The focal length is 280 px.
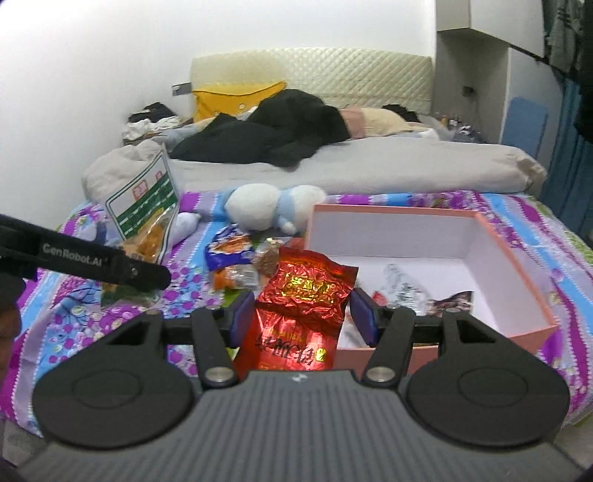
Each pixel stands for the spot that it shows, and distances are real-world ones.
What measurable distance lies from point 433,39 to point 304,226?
6.785 feet

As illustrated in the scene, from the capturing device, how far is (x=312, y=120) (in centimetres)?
96.7

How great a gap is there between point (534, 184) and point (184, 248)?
50.74 inches

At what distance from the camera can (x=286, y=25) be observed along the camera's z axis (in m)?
1.600

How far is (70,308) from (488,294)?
0.788 metres

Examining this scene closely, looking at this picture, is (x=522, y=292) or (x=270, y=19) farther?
(x=270, y=19)

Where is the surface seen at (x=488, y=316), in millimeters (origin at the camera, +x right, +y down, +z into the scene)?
(332, 153, 389)

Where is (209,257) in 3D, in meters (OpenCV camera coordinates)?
(-0.171, 0.052, 0.493)

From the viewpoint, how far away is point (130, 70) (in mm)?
1534

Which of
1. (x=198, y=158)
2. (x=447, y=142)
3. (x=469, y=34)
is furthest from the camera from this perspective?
(x=469, y=34)

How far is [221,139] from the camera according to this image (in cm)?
86.9

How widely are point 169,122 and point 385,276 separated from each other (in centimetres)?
189.0

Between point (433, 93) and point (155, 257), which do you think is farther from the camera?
point (433, 93)

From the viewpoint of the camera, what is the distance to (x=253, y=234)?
62.7 centimetres

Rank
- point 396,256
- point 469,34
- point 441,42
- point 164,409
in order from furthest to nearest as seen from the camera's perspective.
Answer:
point 441,42, point 469,34, point 396,256, point 164,409

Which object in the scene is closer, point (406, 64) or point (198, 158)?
point (198, 158)

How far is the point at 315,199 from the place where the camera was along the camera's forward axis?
57.8 cm

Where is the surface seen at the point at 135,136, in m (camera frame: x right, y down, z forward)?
(-1.153, -0.644, 1.588)

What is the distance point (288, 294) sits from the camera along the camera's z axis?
0.144 metres

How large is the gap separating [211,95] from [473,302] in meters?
1.892

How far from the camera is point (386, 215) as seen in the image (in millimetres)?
498

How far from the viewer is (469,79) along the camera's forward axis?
1.678 meters

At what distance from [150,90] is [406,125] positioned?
1.962 meters
